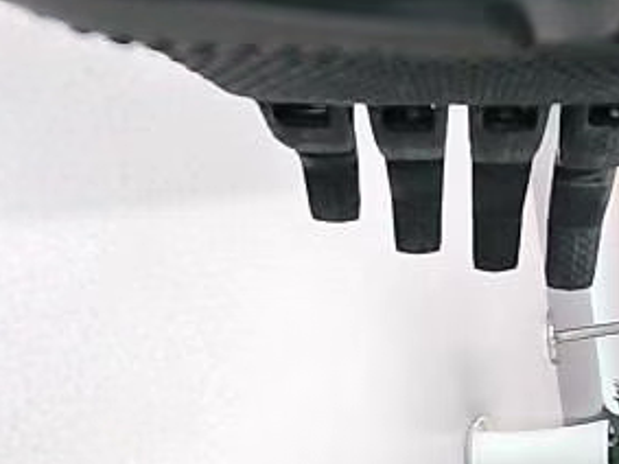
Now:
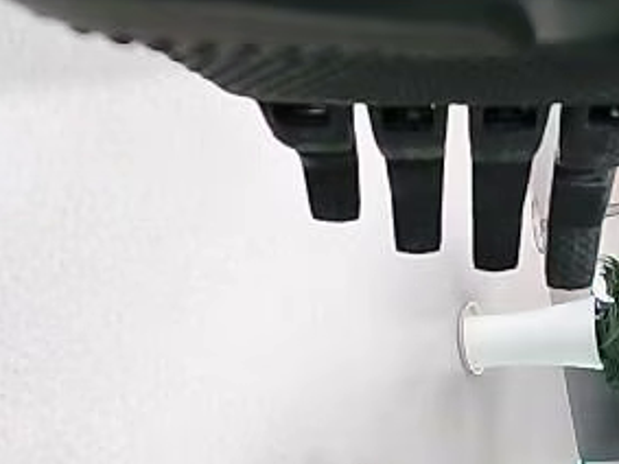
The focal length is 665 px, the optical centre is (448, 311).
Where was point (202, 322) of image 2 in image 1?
[209, 445]
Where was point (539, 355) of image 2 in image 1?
out of view
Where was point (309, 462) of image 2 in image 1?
out of view
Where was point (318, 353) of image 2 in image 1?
out of view
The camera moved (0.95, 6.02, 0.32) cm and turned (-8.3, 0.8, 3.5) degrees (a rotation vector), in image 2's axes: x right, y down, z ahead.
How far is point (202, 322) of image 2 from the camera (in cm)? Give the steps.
In image 1: (209, 445)
Lens distortion: small
Without the rotation = (209, 445) rotated by (8.3, -0.8, -3.5) degrees = (209, 362)
Shift in y = 362 - 322 = 40 px
Pixels from centre = 362 - 311 = 51 px
Depth = (focal length · move down - pixels from centre · move ahead) / shift = (665 · 6.02 - 51 · 0.32) / 40 = (4003.3 - 16.32) / 40 = 3986.98 / 40 = 99.7 cm
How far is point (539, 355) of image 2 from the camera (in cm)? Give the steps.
In image 1: out of view, so can't triangulate
Depth ≈ 190.6 cm
